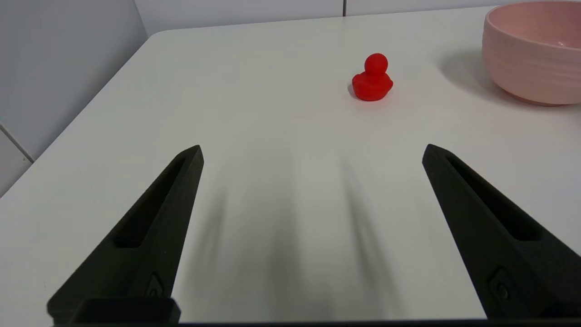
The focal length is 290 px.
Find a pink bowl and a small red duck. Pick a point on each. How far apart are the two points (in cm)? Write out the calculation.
Pink bowl: pixel (547, 75), depth ≈ 26.2 cm
Small red duck: pixel (372, 82), depth ≈ 32.0 cm
Difference in the image plane ≈ 14.3 cm
Depth difference = 32.0 − 26.2 = 5.8 cm
Total distance = √(difference in the image plane² + depth difference²) = √(14.3² + 5.8²) = 15.4 cm
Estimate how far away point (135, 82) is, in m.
0.407
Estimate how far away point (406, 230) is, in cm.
20.5
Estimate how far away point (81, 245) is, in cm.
21.1
